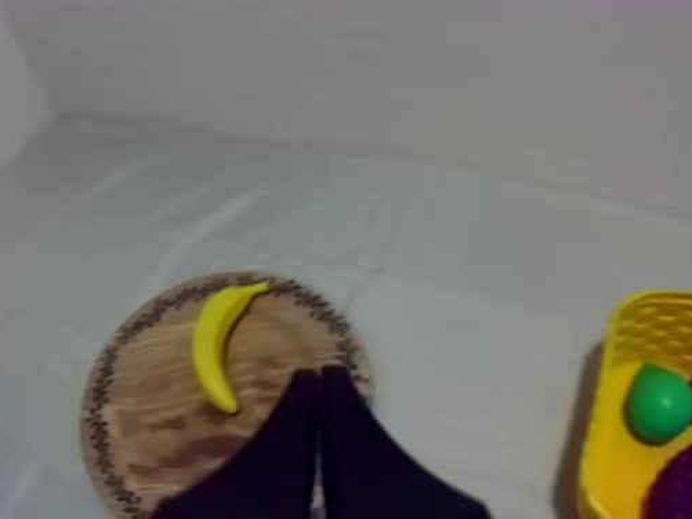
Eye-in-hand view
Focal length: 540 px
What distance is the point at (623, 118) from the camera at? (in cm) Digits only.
52.4

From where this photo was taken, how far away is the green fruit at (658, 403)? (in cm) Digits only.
38.7

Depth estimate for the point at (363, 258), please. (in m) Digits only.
0.596

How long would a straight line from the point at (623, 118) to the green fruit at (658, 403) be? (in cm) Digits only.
31.3

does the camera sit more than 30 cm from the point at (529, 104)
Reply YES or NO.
YES

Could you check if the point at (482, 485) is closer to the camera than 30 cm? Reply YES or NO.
NO

